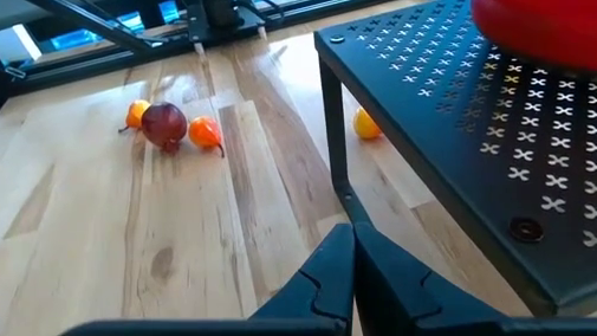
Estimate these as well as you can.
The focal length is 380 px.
Tell me the distance between the camera and the point at (155, 31). Measure in centimeters. Round it.

72 cm

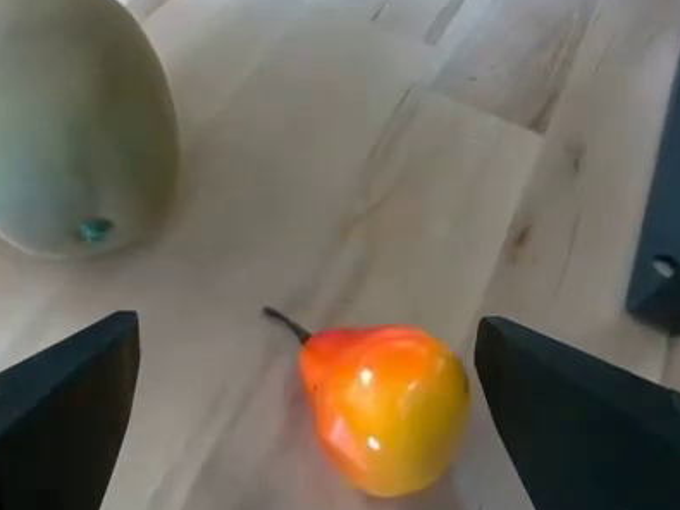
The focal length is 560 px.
Tell me the distance between the camera and the point at (417, 438). Measure in centimeters. Round it.

10 cm

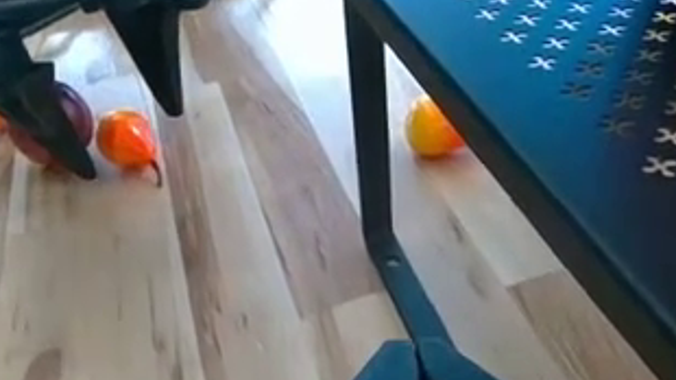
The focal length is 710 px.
Tell me the distance between the camera and the point at (68, 269). Measure in centimeters. Round it.

35 cm

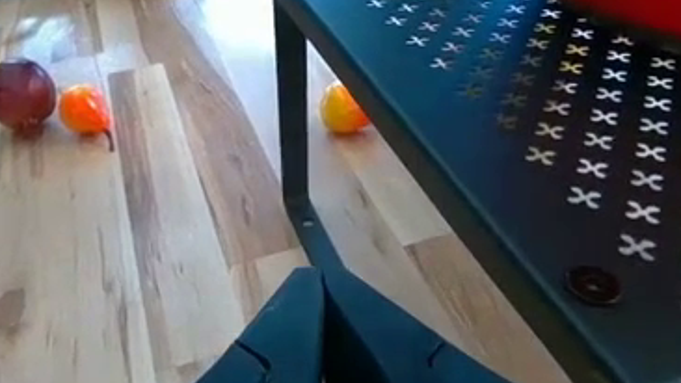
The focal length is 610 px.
Tell me the distance between the camera and the point at (384, 86). Measure in centimeters. Round it.

18 cm

